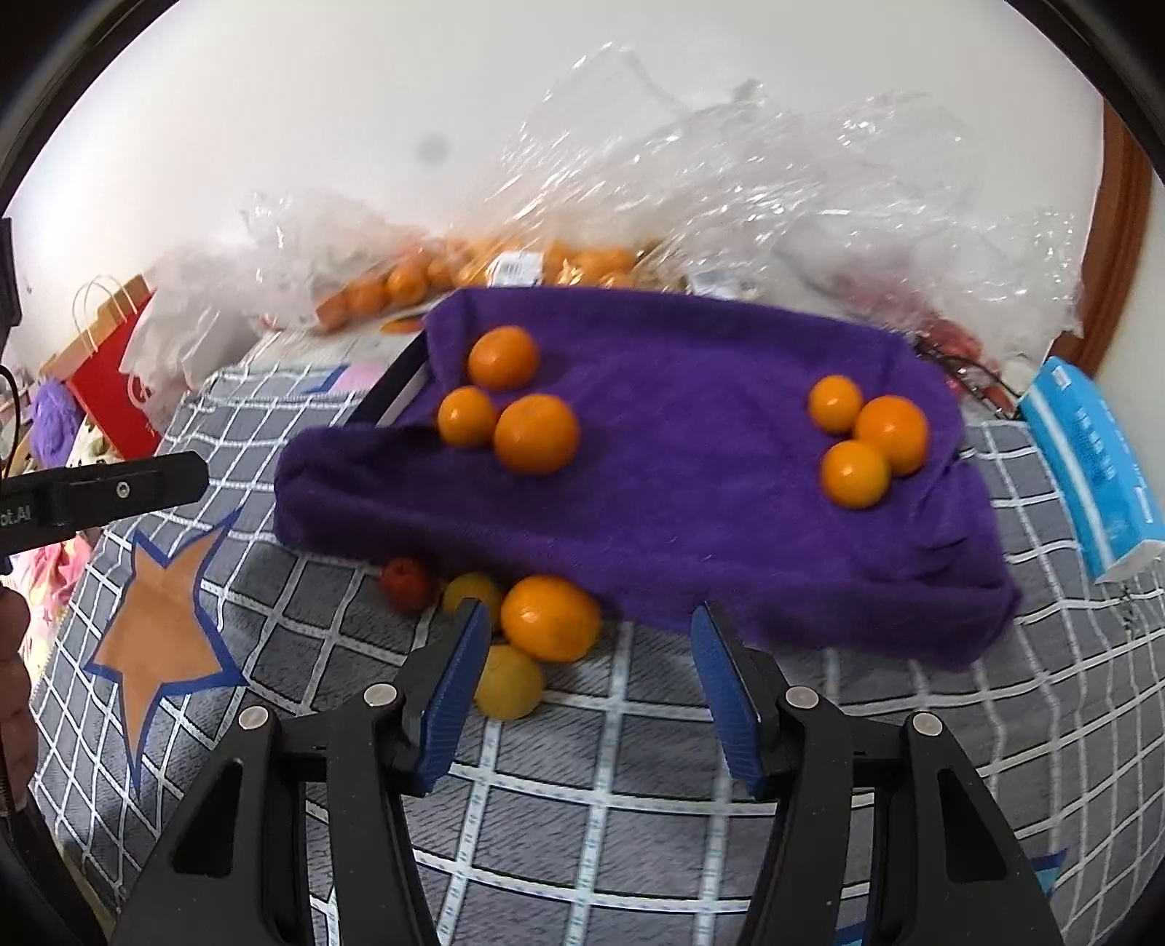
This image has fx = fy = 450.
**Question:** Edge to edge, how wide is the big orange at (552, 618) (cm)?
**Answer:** About 3.5 cm, judging by the image.

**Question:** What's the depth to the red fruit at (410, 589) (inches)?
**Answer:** Looks like 6.7 in.

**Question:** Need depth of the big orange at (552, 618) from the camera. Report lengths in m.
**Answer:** I'd say 0.150 m.

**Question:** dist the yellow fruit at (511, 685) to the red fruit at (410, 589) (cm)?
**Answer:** 6.1 cm or so.

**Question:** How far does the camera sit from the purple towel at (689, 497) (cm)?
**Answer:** I'd estimate 20.6 cm.

